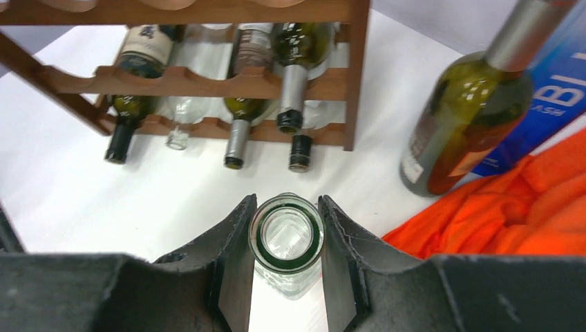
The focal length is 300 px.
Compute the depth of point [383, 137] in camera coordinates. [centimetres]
44.7 cm, roughly.

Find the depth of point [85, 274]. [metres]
About 0.033 m from the camera.

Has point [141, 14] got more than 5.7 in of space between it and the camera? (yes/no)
Yes

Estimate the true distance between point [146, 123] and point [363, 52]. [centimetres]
It comes to 36.0 cm.

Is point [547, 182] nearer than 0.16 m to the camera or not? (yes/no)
No

